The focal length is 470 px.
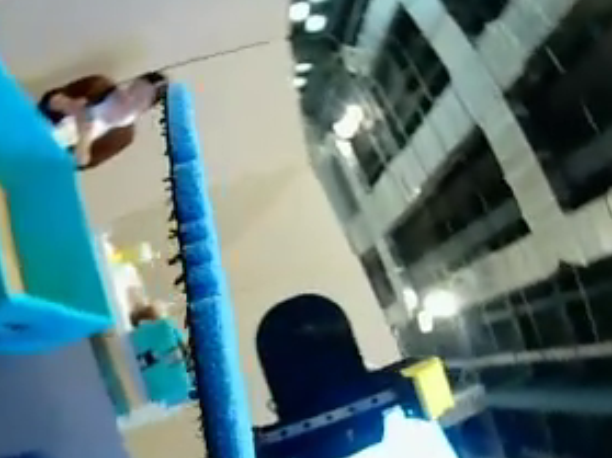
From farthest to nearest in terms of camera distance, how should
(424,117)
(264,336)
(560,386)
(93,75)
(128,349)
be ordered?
(424,117) > (560,386) > (93,75) > (128,349) > (264,336)

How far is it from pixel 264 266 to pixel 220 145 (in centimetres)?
76.4

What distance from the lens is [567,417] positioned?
4.518 m

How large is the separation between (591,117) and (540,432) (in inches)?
150.03

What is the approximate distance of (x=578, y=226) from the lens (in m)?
4.097

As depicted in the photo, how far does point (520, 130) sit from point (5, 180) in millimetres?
4821

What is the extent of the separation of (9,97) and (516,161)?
4949 mm

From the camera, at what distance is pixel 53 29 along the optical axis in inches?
68.76

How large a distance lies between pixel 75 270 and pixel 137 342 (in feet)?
3.435

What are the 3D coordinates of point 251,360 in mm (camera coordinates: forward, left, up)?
(2368, 287, -693)

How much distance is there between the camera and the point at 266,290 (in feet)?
8.349

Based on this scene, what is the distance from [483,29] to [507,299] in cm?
320.3

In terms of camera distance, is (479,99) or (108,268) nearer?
(108,268)

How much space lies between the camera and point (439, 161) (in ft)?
18.668

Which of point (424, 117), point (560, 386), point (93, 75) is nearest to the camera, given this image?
point (93, 75)

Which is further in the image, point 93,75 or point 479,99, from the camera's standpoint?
point 479,99

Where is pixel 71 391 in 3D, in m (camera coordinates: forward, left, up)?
(0.698, 0.409, -0.274)

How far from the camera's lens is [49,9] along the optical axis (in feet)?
5.396

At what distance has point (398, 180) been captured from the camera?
6542 mm

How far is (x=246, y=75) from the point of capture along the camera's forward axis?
2.489 m

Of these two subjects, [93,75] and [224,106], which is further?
[224,106]

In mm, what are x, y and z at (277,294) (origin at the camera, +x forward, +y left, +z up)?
(2536, 156, -362)

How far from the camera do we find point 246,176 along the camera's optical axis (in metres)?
2.906
